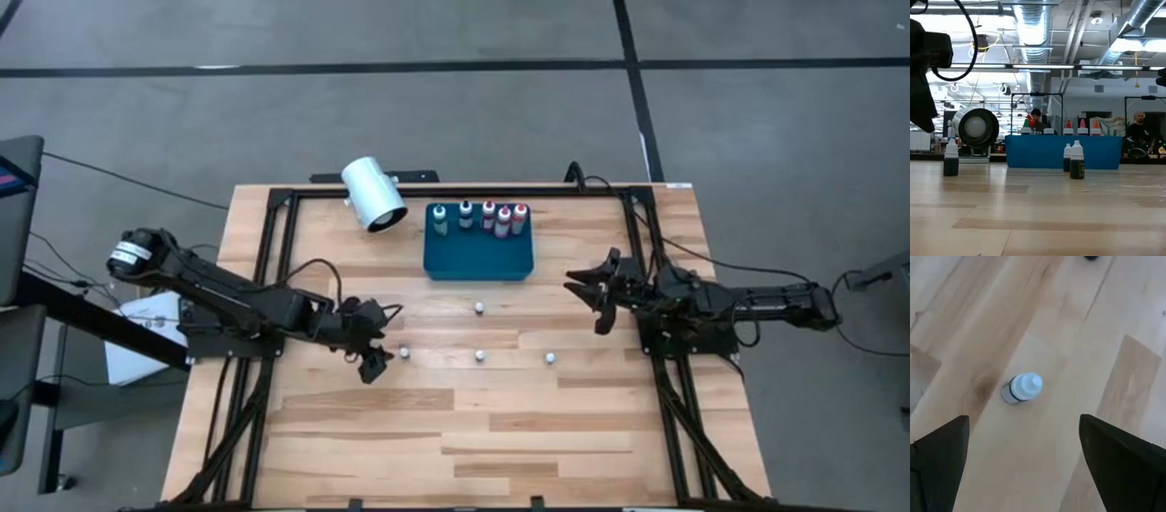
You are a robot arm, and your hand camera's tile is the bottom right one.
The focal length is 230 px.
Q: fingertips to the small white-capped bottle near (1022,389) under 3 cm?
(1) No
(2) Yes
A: 1
